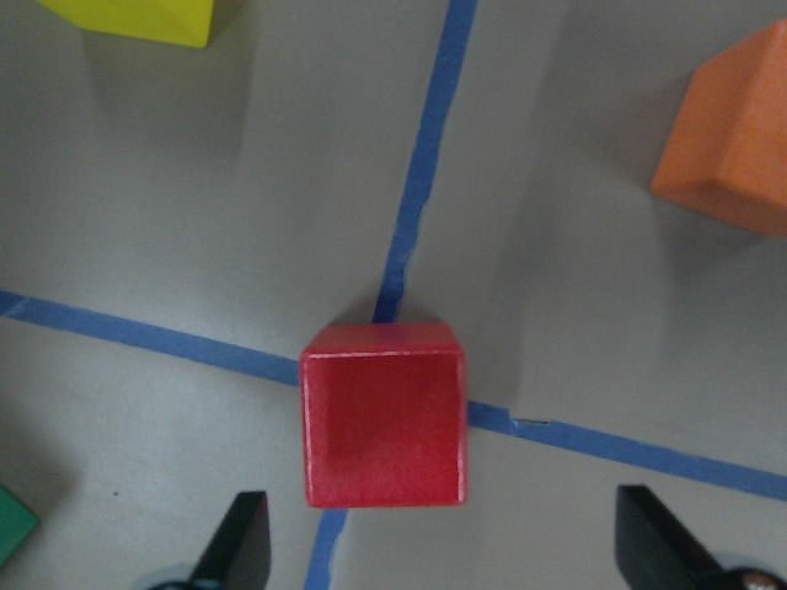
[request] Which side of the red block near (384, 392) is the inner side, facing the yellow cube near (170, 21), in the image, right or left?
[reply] left
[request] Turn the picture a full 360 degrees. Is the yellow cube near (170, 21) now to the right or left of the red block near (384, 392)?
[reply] left
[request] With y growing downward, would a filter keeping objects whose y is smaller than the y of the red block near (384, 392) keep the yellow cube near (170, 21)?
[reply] yes
